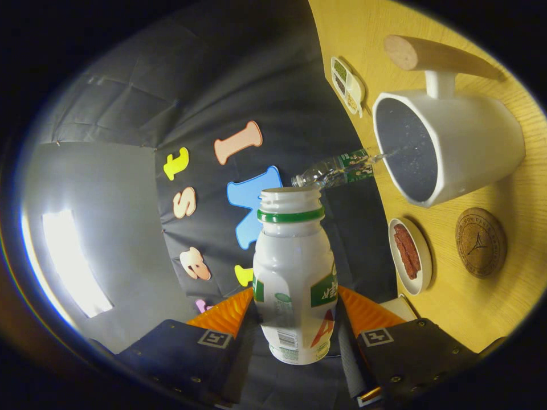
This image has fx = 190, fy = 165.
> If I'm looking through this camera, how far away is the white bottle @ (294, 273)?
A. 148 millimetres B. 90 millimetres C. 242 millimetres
B. 90 millimetres
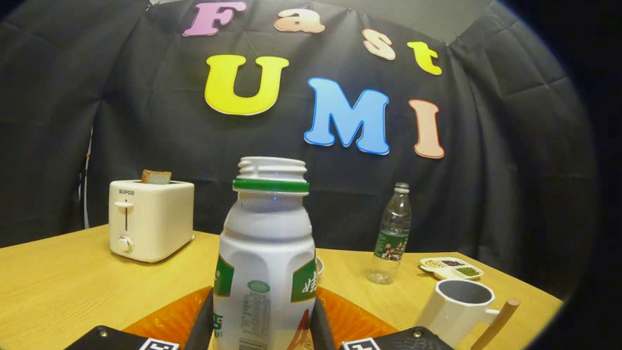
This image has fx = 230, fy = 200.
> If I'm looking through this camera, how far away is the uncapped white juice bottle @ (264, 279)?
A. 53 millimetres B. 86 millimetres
B. 86 millimetres
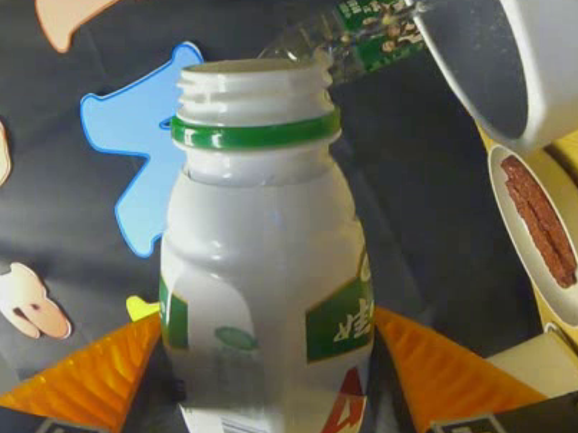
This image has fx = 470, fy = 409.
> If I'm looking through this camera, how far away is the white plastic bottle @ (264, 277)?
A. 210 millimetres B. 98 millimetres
B. 98 millimetres
